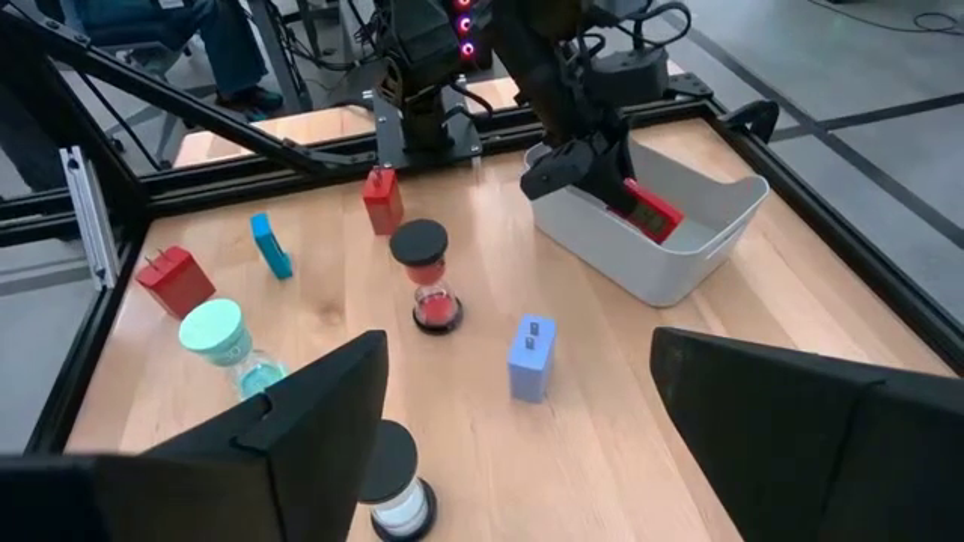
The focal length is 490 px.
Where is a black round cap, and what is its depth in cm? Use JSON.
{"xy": [419, 240], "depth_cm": 38.6}
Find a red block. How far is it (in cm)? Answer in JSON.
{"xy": [175, 280], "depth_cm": 45.8}
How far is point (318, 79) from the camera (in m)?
2.41
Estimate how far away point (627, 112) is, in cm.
64.3
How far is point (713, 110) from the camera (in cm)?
62.2
